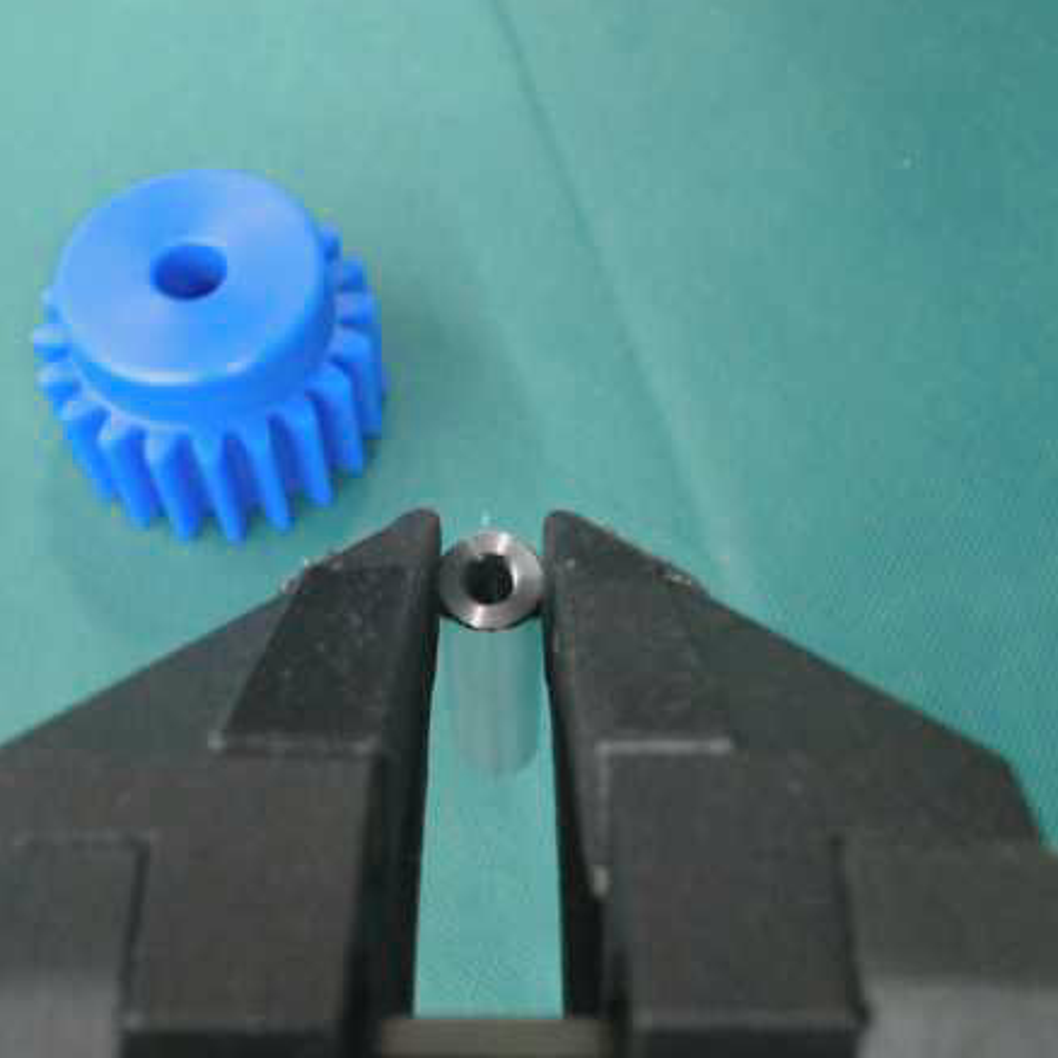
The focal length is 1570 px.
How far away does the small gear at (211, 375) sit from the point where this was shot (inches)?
11 in
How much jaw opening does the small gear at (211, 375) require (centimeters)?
6 cm
